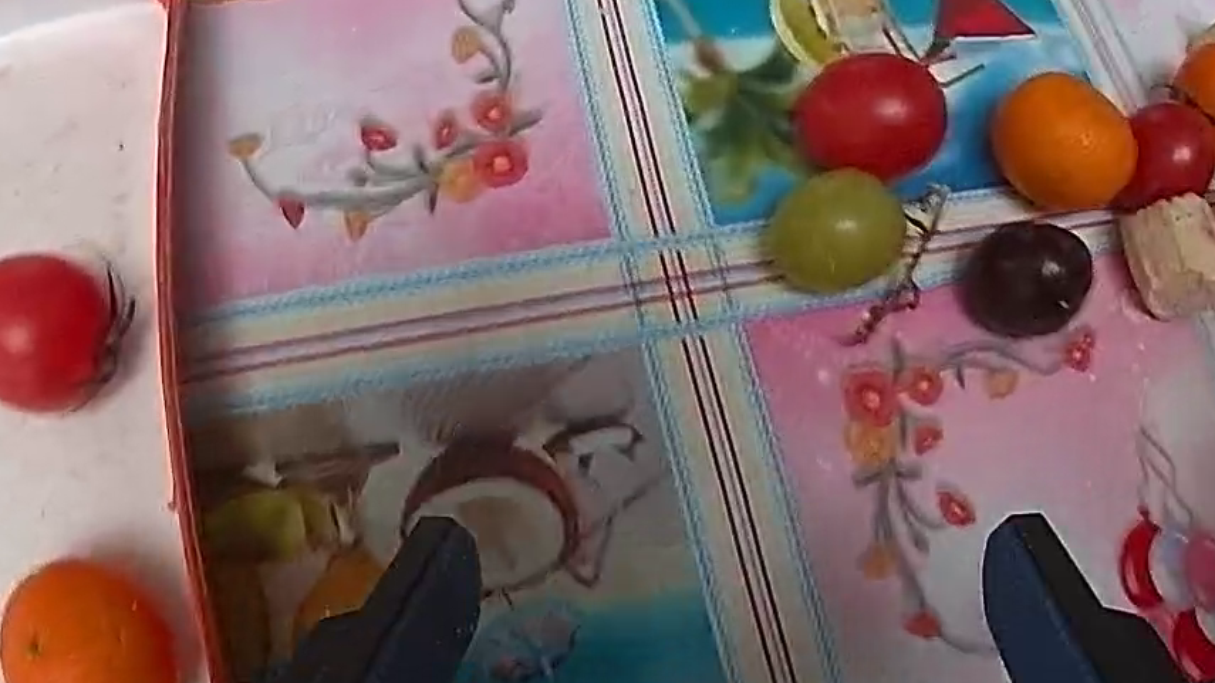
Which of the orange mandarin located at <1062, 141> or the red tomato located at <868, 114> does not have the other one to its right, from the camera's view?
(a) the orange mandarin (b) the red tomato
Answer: a
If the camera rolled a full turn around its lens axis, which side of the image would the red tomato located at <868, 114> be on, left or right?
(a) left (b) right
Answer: b
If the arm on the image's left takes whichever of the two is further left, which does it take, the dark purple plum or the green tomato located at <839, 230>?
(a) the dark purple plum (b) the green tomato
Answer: b
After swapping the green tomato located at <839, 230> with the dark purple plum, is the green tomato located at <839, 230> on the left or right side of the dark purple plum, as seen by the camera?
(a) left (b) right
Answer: b
